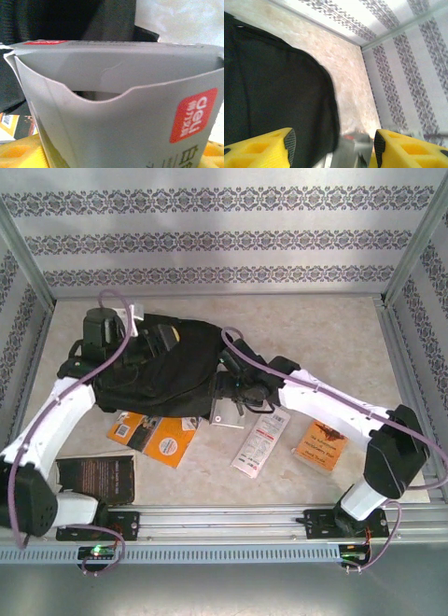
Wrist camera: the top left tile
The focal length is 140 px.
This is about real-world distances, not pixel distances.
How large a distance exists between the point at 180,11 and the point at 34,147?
0.775 feet

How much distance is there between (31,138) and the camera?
0.258ft

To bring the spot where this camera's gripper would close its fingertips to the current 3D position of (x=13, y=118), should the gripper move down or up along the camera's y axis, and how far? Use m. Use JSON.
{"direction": "down", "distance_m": 0.039}

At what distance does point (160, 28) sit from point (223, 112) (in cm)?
14.8

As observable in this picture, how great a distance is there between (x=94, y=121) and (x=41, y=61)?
3.7 centimetres

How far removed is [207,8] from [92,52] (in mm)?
211

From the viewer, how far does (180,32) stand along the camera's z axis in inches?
7.89

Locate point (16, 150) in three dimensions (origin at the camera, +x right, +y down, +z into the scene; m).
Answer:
(-0.048, 0.032, 0.068)

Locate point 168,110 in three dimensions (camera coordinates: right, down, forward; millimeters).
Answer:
(21, 9, 50)

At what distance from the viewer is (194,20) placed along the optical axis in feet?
0.637

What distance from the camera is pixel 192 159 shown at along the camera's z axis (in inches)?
2.45

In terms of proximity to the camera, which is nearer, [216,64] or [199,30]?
[216,64]

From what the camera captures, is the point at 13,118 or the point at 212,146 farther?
the point at 13,118

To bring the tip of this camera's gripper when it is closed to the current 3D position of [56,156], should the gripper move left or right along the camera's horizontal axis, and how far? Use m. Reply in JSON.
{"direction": "left", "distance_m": 0.027}

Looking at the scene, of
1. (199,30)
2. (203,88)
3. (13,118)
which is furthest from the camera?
(13,118)

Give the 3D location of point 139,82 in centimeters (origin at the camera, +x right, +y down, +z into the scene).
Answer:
(1.2, -0.1, 6.0)

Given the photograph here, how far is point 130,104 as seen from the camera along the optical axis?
4.7 cm

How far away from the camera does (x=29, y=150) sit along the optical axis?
70 mm

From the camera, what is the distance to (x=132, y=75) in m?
0.060

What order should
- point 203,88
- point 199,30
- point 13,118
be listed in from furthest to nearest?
point 13,118
point 199,30
point 203,88

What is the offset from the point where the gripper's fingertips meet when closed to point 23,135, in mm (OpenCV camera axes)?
(-193, 73, 204)

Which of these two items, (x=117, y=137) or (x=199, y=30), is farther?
(x=199, y=30)

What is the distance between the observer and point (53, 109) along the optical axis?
0.181 ft

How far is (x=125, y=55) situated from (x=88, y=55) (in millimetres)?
16

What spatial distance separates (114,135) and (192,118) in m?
0.032

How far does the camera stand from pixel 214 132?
18.9 centimetres

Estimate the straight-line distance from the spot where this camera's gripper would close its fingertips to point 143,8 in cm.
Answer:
20.5
